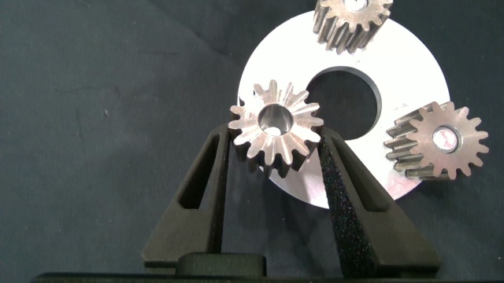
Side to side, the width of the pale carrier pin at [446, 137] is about 1.3 centimeters.
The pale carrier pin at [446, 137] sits 13.5 centimeters from the camera.
